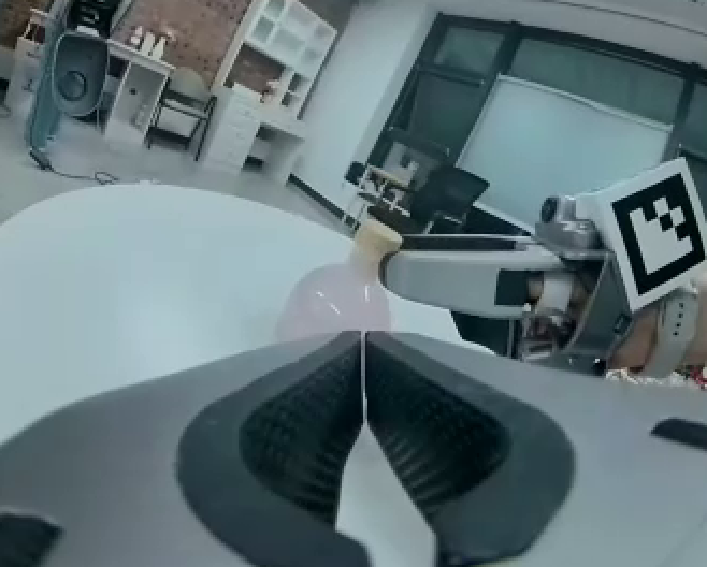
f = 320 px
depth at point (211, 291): 0.28 m
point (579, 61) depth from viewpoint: 2.04 m
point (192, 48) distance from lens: 2.38 m
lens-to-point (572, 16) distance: 1.73 m
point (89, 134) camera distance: 1.91 m
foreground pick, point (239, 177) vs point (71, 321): point (71, 321)
